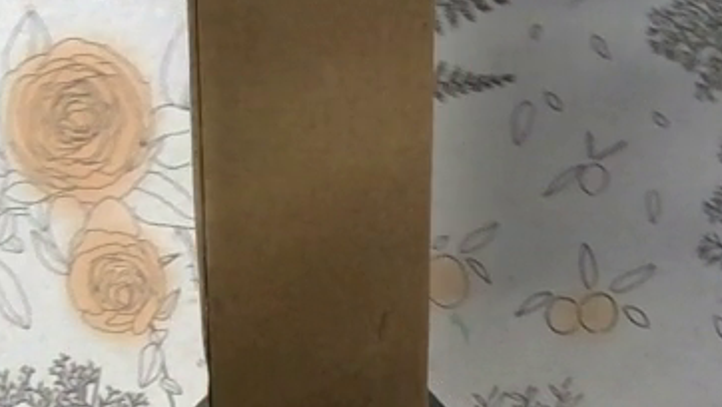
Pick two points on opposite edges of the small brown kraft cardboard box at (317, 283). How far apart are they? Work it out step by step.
True size ≈ 2.5 cm
Edges: (202, 283), (427, 283)
Apparent size = 427 - 202 = 225 px
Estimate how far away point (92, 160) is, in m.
0.215
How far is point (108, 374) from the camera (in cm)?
22.5
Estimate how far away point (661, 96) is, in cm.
19.4
